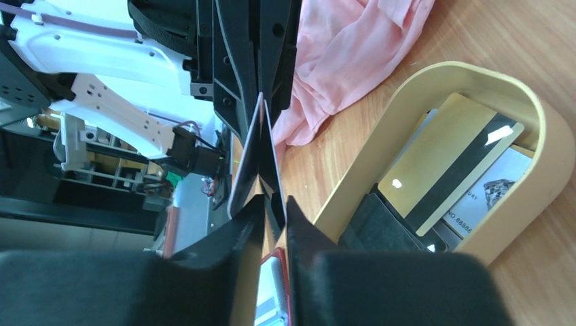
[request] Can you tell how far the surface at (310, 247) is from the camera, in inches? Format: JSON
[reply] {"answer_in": 3.1}
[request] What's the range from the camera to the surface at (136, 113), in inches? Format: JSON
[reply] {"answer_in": 19.1}
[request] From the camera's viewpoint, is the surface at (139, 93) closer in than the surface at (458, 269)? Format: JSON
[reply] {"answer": false}
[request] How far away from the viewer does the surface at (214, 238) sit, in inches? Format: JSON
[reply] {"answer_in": 3.4}
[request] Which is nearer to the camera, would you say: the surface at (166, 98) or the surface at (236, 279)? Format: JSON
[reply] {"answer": "surface at (236, 279)"}
